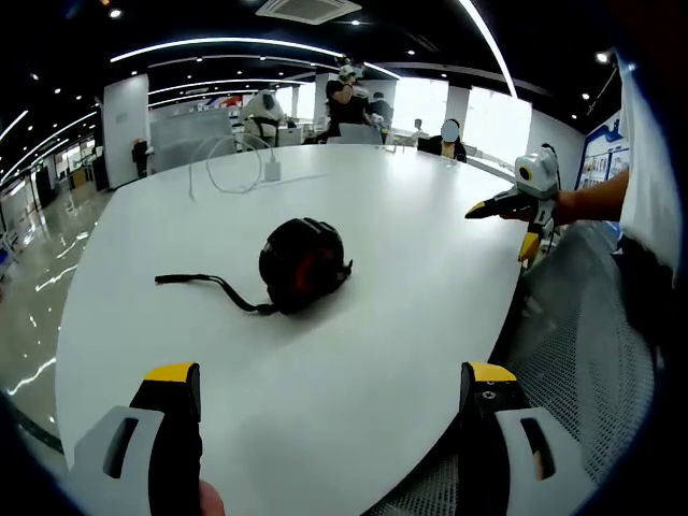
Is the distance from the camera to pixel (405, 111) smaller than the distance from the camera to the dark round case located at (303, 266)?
No
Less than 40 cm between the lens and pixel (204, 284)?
Yes
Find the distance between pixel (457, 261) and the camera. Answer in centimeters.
Roughly 34.8 cm.
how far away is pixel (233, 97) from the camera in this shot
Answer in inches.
Looks like 190.2 in.
